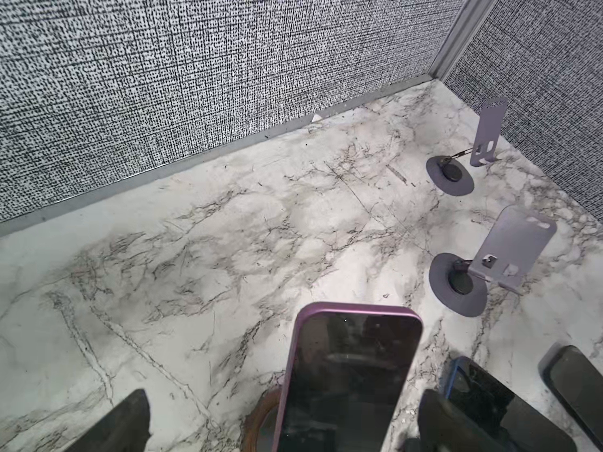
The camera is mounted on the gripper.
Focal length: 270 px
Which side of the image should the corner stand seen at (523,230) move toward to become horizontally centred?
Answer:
left
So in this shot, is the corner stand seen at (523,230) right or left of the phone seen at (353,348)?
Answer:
right
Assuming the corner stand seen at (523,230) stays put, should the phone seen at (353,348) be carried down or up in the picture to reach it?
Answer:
up
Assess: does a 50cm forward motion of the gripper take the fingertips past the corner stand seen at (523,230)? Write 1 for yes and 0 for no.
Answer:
1
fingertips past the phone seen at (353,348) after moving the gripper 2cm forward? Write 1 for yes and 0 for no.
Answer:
0
